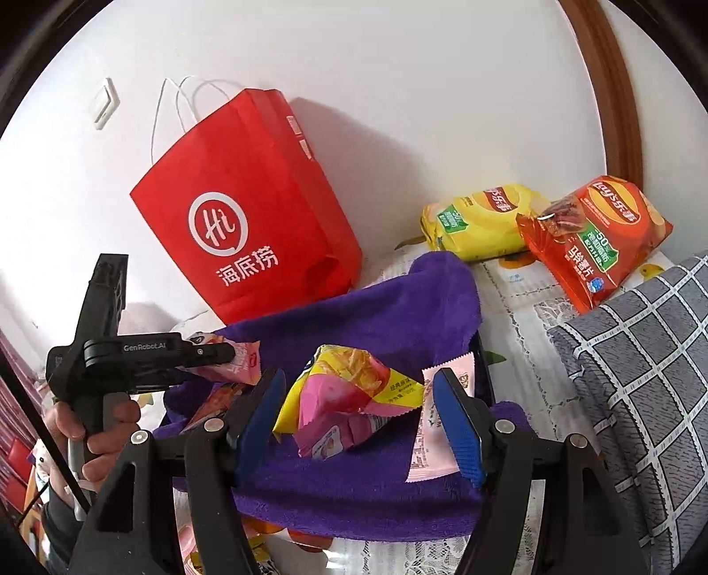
Checking the surface at (355, 511) against the surface at (267, 211), the one with less depth is the surface at (355, 511).
The surface at (459, 138) lies at roughly 30.3 cm from the camera.
Straight-line distance, the surface at (402, 204) to the surface at (418, 449): 32.2 cm.
